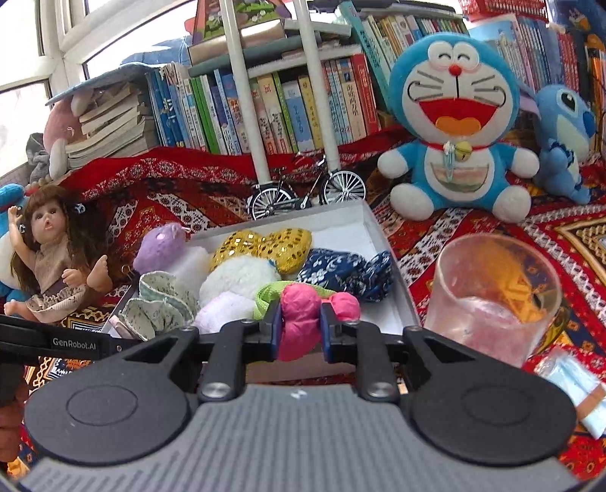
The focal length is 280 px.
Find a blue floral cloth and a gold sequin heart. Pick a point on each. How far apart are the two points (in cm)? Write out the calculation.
Blue floral cloth: pixel (345, 273), depth ≈ 23.5 cm
Gold sequin heart: pixel (265, 244), depth ≈ 31.0 cm
Gap in the image plane ≈ 7.9 cm
Depth gap = 31.0 - 23.5 = 7.5 cm
Distance = √(gap in the image plane² + depth gap²) = √(7.9² + 7.5²) = 10.9 cm
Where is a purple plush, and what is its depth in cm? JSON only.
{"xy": [161, 248], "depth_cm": 27.3}
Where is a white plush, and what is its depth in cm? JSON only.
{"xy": [239, 278], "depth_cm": 25.0}
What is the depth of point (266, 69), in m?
0.372
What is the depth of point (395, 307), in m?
0.227
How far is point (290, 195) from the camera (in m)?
0.416
